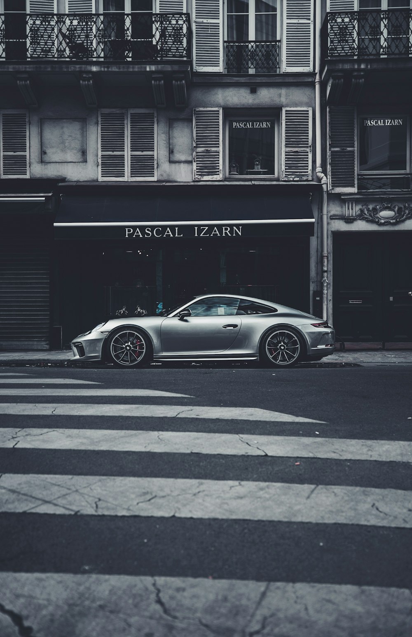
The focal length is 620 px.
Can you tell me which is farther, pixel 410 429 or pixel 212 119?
pixel 212 119

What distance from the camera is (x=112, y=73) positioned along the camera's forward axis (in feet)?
51.1

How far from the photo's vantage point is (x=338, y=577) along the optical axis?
111 inches

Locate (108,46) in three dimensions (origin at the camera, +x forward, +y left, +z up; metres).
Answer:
(15.98, 2.51, 7.05)

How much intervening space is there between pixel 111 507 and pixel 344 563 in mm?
1439

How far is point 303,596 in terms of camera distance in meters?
2.64

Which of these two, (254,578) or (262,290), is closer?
(254,578)

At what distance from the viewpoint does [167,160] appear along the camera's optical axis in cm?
1642

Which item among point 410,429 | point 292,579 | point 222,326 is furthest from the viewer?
point 222,326

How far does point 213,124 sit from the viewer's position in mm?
16375

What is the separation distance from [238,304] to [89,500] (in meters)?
7.88

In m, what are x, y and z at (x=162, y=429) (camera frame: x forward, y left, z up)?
(5.68, 0.40, -1.02)

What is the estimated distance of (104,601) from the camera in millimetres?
2596

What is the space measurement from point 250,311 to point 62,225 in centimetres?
622

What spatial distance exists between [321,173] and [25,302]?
8433 millimetres

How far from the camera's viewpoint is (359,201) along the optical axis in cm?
1608

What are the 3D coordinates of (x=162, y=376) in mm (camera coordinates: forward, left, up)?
(9430, 671, -888)

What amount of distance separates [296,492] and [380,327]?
1289cm

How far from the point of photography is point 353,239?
16328mm

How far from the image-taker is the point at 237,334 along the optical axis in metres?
11.2

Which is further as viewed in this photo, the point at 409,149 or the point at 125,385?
the point at 409,149

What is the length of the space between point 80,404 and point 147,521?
362cm

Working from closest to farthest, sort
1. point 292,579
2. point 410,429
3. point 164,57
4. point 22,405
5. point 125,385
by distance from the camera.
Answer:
point 292,579, point 410,429, point 22,405, point 125,385, point 164,57
